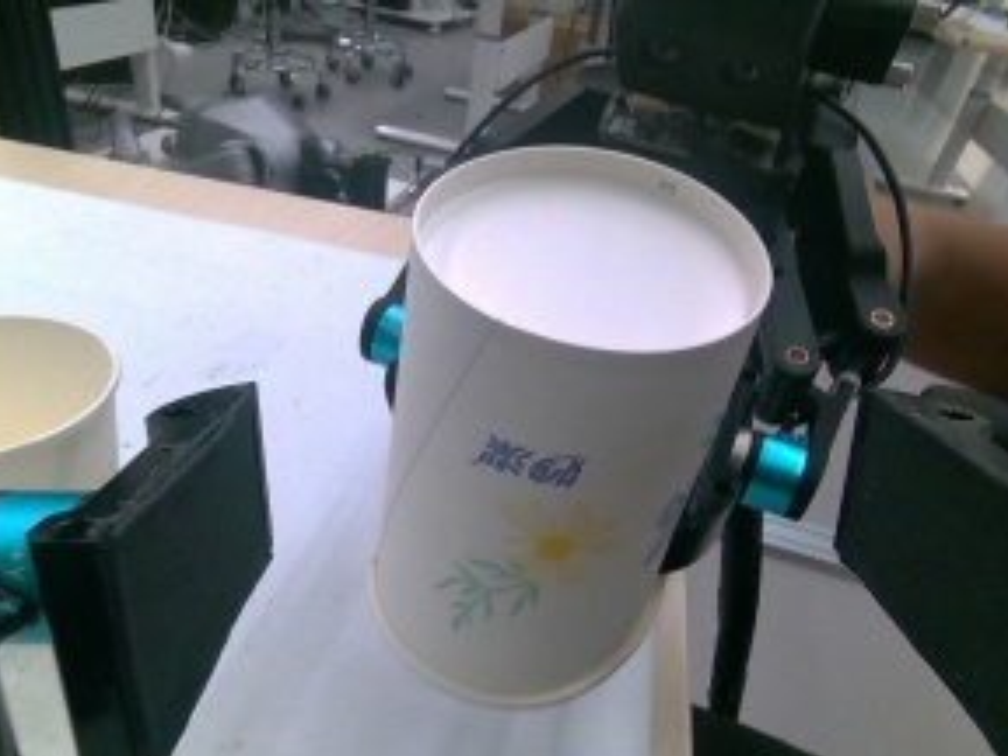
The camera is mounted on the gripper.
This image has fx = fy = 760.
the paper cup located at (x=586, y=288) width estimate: 4.8 centimetres
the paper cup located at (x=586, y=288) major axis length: 9.9 centimetres
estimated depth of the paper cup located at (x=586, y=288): 10.9 centimetres
